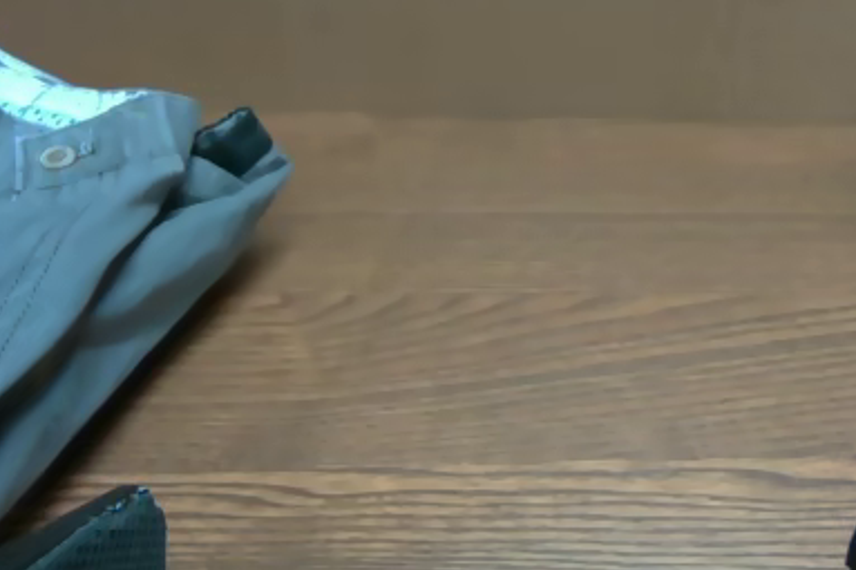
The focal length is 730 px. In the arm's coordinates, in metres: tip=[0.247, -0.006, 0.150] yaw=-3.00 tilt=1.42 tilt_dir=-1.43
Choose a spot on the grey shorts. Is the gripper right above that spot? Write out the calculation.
Grey shorts: pixel (25, 206)
Going straight down, the gripper lands: below the picture
Gap right in the picture ≈ -0.186 m
Gap up in the picture ≈ 0.184 m
Picture right, in the arm's axes = (cos(yaw), sin(yaw)) = (cos(-3.00), sin(-3.00)) = (-0.990, -0.141)
Picture up, in the arm's axes = (-sin(yaw), cos(yaw)) = (0.141, -0.990)
Move = gap right × picture right + gap up × picture up = -0.186 × (-0.990, -0.141) + 0.184 × (0.141, -0.990) = (0.210, -0.156) m
Goal = tip + move = (0.247, -0.006) + (0.210, -0.156) = (0.457, -0.162) m
Distance to move = √(0.210² + (-0.156)²) = 0.262 m
Lined up (within 0.02 m)? 0.262 ≥ 0.02, so no
